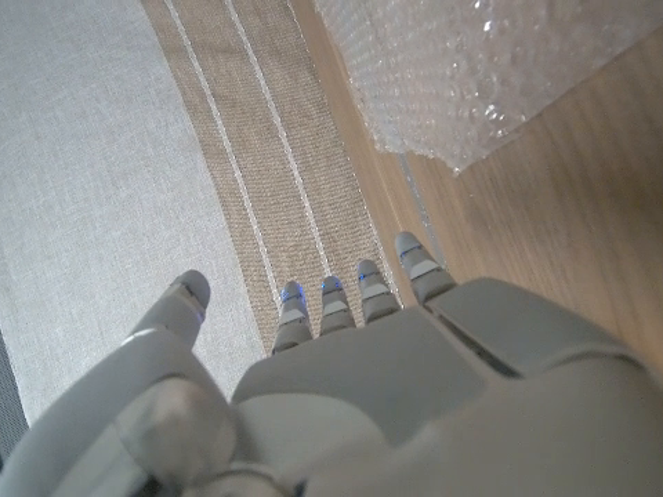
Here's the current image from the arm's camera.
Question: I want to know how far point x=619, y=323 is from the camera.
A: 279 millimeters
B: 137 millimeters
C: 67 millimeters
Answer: B

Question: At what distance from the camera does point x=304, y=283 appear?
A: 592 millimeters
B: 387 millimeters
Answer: A

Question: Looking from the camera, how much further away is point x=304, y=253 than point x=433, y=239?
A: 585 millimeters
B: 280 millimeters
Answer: B

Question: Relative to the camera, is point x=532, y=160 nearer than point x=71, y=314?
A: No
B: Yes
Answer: B

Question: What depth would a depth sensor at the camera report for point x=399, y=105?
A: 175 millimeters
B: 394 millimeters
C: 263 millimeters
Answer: C

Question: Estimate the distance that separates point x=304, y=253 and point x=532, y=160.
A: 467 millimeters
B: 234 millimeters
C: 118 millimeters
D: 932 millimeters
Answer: A

